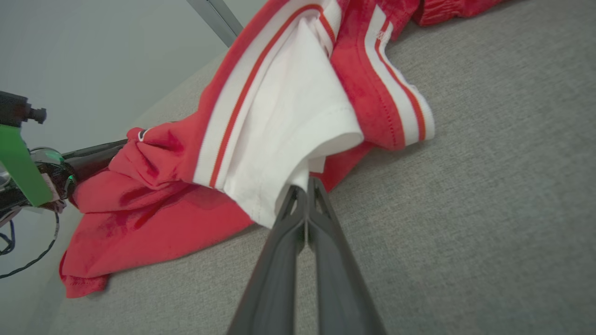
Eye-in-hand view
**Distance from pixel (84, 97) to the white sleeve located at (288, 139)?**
Around 865 mm.

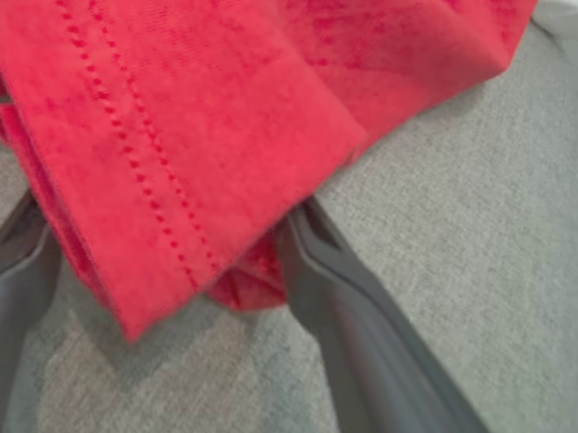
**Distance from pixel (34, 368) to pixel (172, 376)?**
Around 28 mm.

